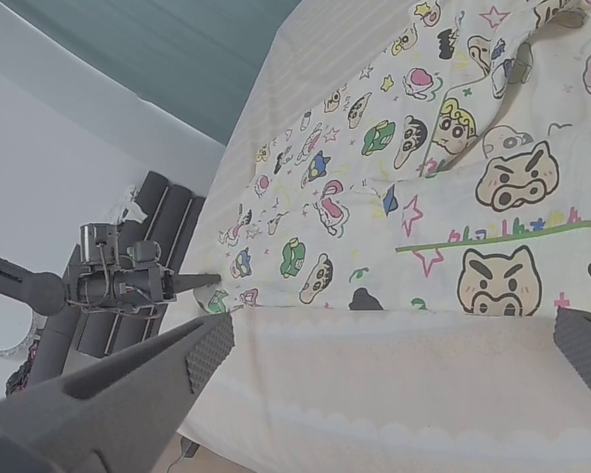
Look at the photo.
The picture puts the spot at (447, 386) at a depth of 19 centimetres.
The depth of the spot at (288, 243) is 40 centimetres.
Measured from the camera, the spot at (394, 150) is 32 centimetres away.
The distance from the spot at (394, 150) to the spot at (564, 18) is 20 centimetres.
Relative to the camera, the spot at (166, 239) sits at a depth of 222 centimetres.
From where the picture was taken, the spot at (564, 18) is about 17 centimetres away.
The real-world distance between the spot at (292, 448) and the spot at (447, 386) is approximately 17 centimetres.
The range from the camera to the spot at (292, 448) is 30 centimetres.
